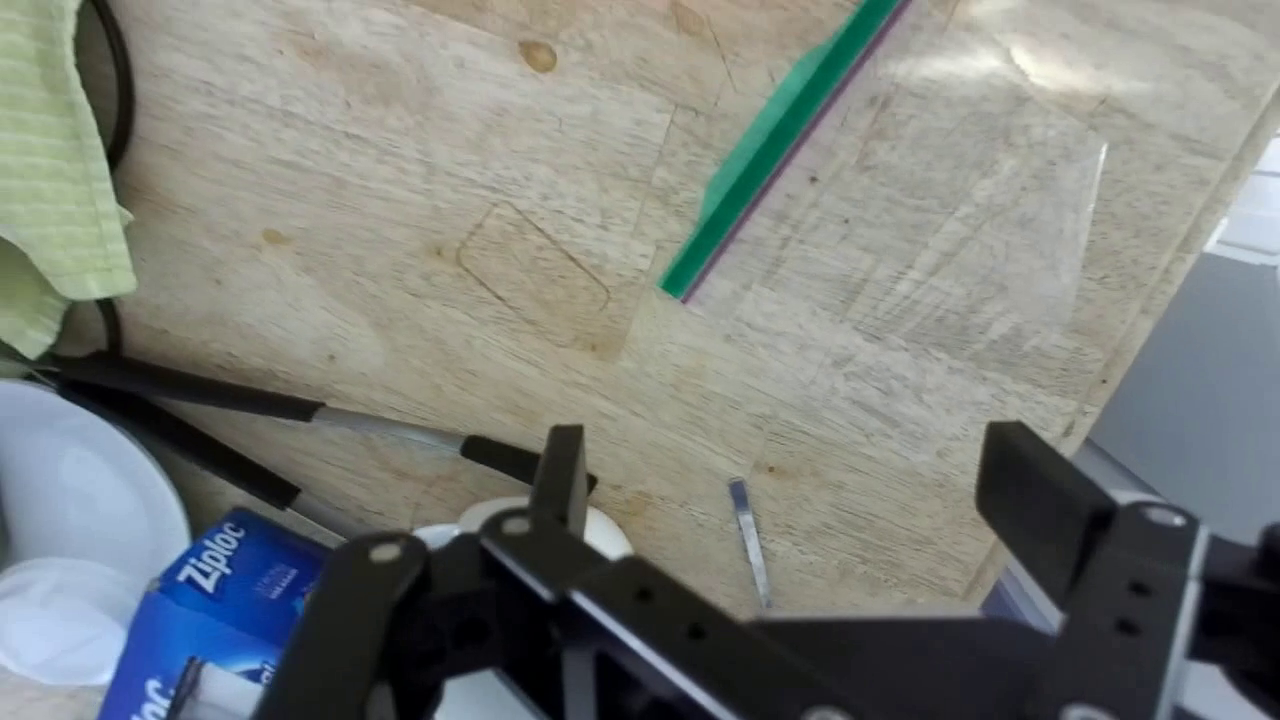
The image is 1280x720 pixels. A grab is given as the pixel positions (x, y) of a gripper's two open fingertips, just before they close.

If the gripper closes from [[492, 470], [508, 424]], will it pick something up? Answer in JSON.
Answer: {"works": true}

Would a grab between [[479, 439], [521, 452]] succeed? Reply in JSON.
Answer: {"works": false, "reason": "too_narrow"}

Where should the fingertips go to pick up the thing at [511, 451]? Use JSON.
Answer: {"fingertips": [[443, 424], [554, 473]]}

